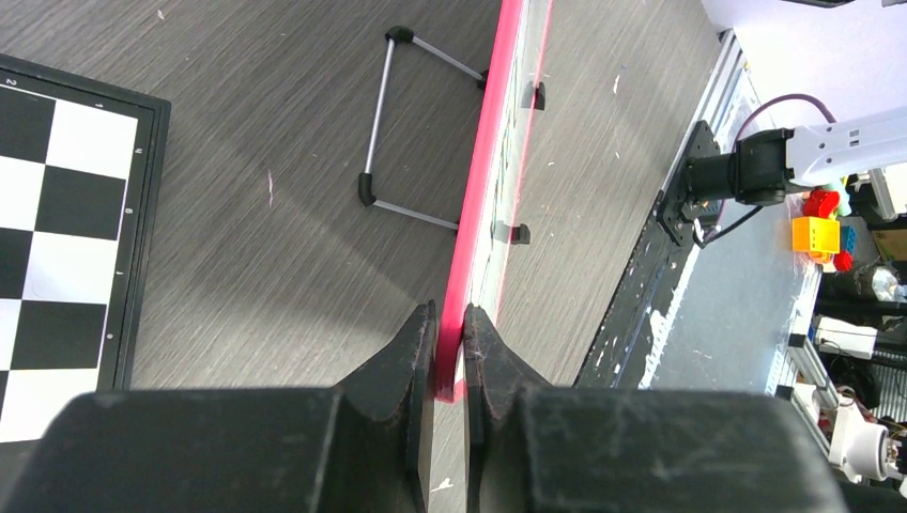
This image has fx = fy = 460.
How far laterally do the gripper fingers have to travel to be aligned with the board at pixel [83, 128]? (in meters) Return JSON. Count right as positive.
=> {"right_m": -0.199}
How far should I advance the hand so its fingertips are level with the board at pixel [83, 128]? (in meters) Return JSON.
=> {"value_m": 0.132}
